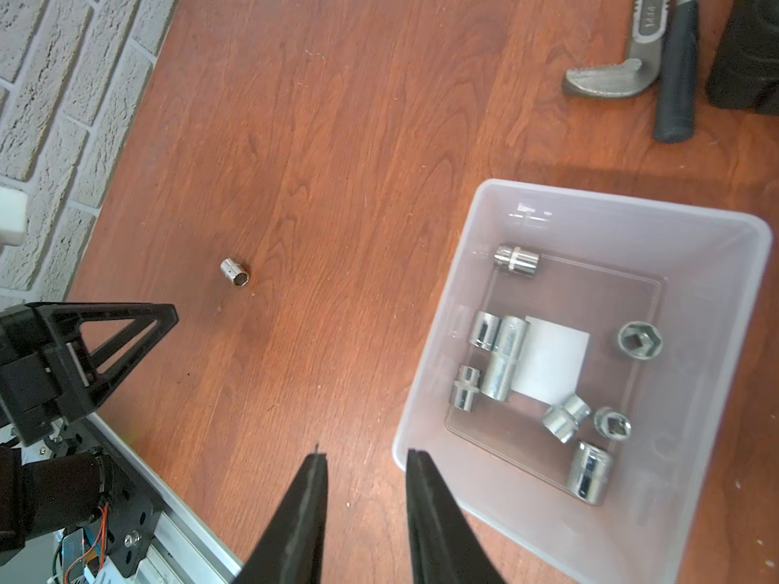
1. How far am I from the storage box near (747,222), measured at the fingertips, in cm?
16.4 cm.
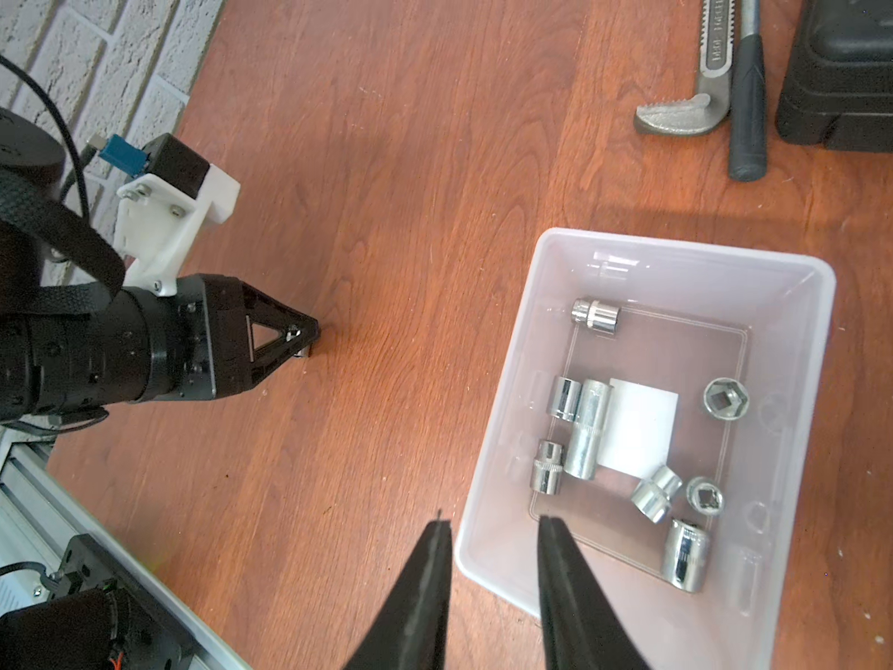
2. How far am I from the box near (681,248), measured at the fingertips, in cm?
12.3 cm.
